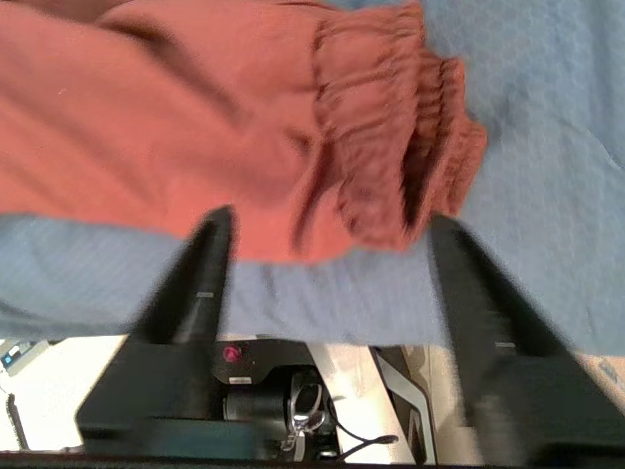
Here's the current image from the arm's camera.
Is the surface at (38, 278) further back in the scene than the surface at (413, 408)?

no

Check whether the surface at (579, 114) lies at a greater depth than the surface at (553, 412).

yes

Range to the surface at (361, 277)?

about 10.6 inches

Please report the distance between the lens and the surface at (442, 167).

about 7.5 inches

From this vantage point, how far off is the surface at (384, 404)?

about 25.2 inches

Work out how far the surface at (413, 408) is from the surface at (442, 167).

about 22.6 inches

